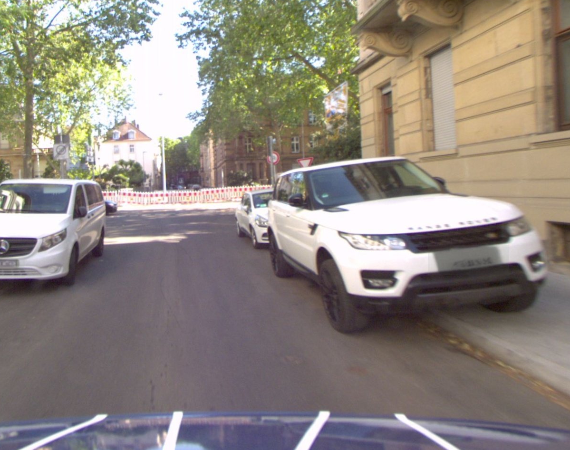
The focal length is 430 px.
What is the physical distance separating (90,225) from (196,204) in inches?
983

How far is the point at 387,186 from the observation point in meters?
6.76

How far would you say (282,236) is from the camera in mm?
6343

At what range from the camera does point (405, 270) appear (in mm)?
4288

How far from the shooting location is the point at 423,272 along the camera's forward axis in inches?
166

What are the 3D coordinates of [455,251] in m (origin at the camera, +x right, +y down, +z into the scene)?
(1.40, 0.21, 4.33)

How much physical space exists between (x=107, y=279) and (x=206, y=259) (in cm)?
293

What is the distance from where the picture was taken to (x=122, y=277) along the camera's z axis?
319 inches

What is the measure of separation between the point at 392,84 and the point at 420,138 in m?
2.42

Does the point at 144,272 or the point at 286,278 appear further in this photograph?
the point at 144,272

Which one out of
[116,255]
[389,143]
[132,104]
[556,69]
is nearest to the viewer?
[556,69]

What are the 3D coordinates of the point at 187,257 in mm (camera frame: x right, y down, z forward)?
(-2546, 828, 10662)

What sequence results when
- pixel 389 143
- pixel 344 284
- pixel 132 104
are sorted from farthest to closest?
pixel 132 104
pixel 389 143
pixel 344 284

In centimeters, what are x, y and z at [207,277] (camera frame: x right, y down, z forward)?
(-160, 102, 839)

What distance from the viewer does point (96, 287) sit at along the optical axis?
7189mm

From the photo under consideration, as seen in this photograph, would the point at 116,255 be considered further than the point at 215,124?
No

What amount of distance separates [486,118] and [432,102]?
201 centimetres

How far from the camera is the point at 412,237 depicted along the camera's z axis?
14.8 feet

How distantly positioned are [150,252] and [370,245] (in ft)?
26.3

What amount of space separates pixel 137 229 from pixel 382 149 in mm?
9623

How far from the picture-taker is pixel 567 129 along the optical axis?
713 centimetres

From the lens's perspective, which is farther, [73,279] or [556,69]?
[73,279]

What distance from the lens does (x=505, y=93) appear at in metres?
7.75
